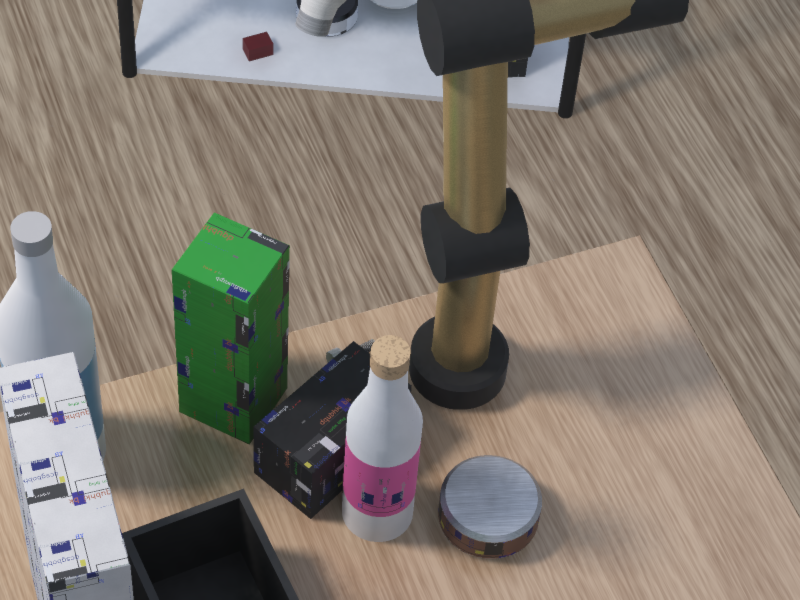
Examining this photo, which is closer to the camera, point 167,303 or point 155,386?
point 155,386

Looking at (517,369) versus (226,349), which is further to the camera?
(517,369)

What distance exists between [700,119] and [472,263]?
1.27 m

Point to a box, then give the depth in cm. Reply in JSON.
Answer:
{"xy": [231, 326], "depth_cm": 171.9}

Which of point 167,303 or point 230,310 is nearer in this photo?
point 230,310

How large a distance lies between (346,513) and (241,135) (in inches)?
45.61

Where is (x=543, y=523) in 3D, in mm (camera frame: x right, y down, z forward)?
(121, 188, 1813)

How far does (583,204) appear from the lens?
2.82 meters

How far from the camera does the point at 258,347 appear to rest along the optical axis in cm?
175.4

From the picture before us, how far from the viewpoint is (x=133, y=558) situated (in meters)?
1.67

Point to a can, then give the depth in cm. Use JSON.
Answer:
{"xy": [489, 506], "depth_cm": 177.9}

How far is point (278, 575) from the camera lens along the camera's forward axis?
167.2 centimetres

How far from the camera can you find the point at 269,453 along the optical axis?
1.78 metres

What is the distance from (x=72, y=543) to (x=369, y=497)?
350 mm

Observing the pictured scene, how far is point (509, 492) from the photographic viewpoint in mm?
1788

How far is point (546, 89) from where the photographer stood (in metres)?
2.93

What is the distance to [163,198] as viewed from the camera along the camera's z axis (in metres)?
2.79

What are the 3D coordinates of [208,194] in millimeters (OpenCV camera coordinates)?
(-249, -137, 2800)

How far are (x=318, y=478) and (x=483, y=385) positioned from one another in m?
0.18
